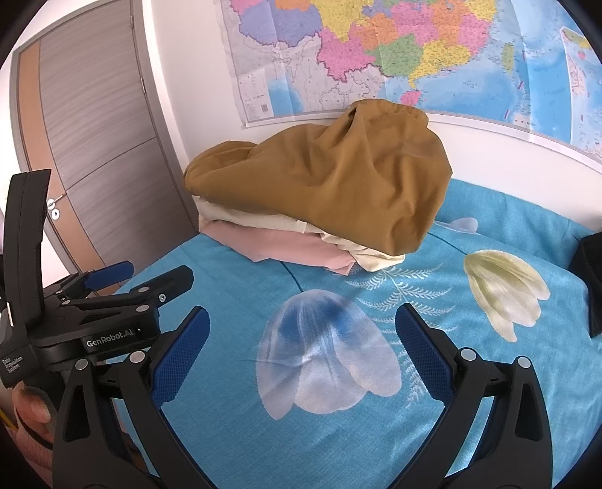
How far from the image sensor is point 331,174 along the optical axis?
209 mm

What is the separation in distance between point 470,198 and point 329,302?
24.0cm

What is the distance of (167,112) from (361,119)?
1.164 meters

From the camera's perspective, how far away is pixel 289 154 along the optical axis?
26.1 cm

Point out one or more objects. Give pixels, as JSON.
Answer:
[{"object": "grey-brown door", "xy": [94, 132]}]

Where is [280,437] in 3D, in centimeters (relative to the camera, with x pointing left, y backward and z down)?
(1.5, -13.1, 14.6)

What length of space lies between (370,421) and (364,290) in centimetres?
13.1

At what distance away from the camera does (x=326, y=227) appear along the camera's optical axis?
21.0 cm

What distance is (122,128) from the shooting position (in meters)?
0.806

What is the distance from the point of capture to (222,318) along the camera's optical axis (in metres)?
0.243

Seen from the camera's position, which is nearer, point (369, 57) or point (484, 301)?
point (484, 301)

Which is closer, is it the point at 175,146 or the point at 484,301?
the point at 484,301

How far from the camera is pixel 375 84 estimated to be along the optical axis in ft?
0.971

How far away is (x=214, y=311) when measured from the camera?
254 mm

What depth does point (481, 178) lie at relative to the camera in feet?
0.817

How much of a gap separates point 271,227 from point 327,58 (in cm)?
32.5

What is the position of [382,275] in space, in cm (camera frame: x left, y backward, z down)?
(-8.9, -24.0, 3.4)

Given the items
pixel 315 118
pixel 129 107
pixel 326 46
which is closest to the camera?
pixel 326 46
